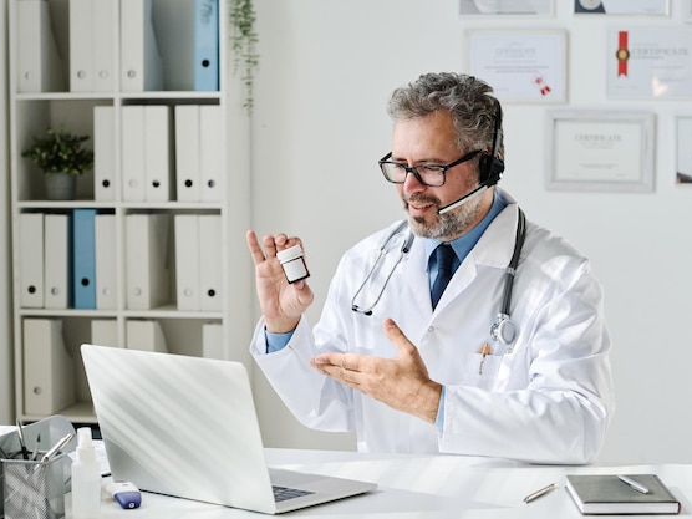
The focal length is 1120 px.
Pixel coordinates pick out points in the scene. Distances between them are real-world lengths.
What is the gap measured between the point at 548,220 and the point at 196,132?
1239 millimetres

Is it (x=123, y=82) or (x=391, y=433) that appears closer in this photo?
(x=391, y=433)

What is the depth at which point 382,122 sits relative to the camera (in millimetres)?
3923

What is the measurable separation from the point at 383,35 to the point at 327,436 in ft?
4.72

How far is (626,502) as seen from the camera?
5.82 feet

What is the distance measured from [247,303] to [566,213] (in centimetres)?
116

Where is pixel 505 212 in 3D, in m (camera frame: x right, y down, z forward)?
(0.35, -0.10, 2.46)

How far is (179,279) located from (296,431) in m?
0.74

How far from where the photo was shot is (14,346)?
12.8ft

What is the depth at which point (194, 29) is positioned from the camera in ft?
12.4

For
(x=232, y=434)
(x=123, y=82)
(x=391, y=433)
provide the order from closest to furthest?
1. (x=232, y=434)
2. (x=391, y=433)
3. (x=123, y=82)

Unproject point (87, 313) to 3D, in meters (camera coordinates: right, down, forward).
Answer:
(-0.88, 0.18, 3.82)

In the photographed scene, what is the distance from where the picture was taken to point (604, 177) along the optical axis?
3.84 meters

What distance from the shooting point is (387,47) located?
390 centimetres

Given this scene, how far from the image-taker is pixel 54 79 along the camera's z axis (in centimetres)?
398

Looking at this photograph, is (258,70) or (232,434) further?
(258,70)

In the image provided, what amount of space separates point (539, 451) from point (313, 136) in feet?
6.92

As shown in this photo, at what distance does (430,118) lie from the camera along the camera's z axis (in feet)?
7.83

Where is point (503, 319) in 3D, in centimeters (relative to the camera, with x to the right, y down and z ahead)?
(32, 12, 231)

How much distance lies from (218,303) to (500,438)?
1.89 m

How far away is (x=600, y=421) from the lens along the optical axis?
2.11 meters

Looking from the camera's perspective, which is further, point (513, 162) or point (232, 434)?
point (513, 162)

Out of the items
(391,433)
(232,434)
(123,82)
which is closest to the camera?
(232,434)
